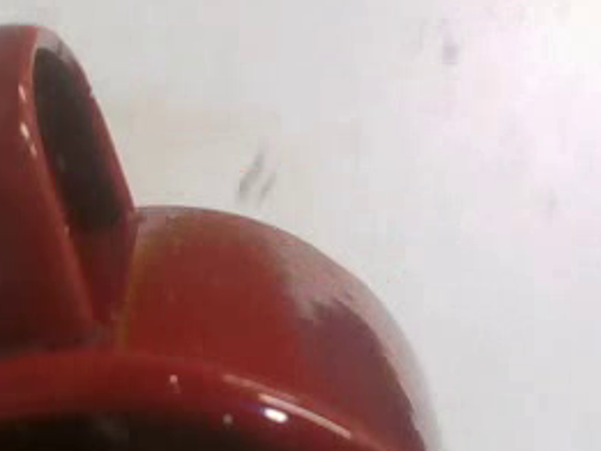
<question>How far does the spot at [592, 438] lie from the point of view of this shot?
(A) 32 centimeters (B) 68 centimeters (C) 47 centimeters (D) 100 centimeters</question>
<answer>C</answer>
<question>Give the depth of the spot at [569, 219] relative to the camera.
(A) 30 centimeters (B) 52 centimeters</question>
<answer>B</answer>
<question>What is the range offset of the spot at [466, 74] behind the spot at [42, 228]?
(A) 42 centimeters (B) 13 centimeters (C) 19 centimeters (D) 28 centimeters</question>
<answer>A</answer>
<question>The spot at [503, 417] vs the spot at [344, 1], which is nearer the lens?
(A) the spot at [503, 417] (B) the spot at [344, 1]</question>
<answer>A</answer>
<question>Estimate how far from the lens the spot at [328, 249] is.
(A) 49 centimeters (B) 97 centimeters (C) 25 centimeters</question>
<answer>A</answer>
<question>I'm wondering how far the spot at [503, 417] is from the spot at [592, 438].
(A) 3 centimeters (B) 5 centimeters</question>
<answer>A</answer>
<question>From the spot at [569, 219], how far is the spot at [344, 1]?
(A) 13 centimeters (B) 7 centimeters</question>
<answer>A</answer>
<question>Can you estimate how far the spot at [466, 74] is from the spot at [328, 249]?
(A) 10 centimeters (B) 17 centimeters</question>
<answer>A</answer>
